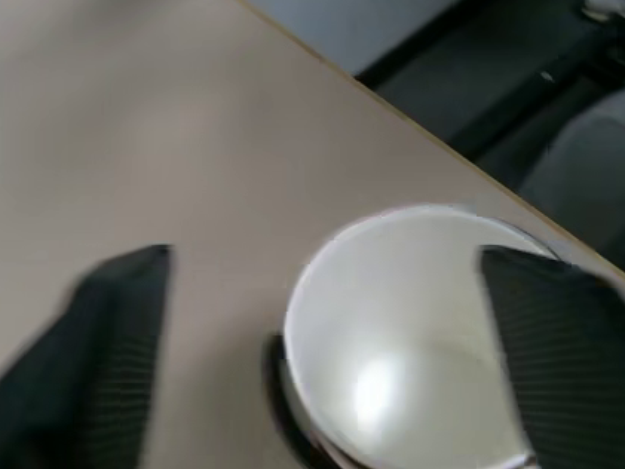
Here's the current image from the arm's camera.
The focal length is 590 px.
What's the distance to pixel (297, 348) from the camera position? (Unit: millimeters) Roughly is fine. 198 mm
Tell me the distance from the viewpoint to pixel (309, 103). (Unit: millimeters) Roughly is fine. 366 mm
What is the true 3D distance from pixel (309, 103) to pixel (535, 429)? (Unit: millimeters) Roughly is fine. 302 mm
From this vantage point, how far off is pixel (138, 263)? (Unit: millimeters) Roughly is fine. 87 mm
How far from pixel (334, 71) is pixel (138, 263)? (Unit: millimeters) Roughly is fine. 309 mm
Measure pixel (297, 348) to pixel (414, 143), straight line. (Unit: millimeters) Roughly is fine. 179 mm
How much distance separates the camera from pixel (535, 429)? (Unit: millimeters) Roughly is fine. 87 mm
